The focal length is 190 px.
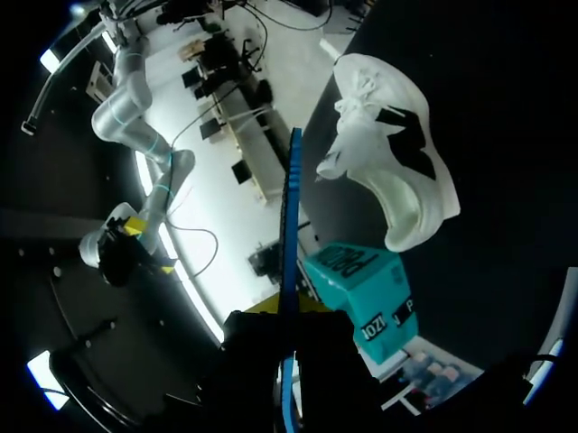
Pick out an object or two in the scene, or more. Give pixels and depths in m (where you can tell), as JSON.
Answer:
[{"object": "shoe", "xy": [389, 171], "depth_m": 0.183}, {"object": "insole", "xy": [290, 225]}, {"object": "teal shoebox", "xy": [361, 293], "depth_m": 0.357}]

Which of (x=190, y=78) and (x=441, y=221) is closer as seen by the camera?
(x=441, y=221)

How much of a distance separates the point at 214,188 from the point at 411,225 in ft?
10.71

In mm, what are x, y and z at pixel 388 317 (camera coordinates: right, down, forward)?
(236, 227, 368)

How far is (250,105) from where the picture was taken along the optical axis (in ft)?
10.79

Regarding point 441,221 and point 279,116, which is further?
point 279,116

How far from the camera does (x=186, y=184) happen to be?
9.883 feet

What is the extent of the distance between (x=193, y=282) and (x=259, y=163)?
2468mm

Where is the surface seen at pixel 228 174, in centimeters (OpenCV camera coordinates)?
(-105.0, -81.4, 312.3)

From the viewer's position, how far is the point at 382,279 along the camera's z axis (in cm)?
36.8

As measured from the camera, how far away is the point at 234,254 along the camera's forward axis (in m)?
3.09

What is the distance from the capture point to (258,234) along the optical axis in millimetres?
3157

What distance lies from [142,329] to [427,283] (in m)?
3.19

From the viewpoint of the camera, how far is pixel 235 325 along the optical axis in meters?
0.07

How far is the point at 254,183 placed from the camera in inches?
122.16

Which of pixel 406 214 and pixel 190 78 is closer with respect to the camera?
pixel 406 214

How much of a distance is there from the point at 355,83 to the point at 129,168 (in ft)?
13.11

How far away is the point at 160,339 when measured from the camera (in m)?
2.02
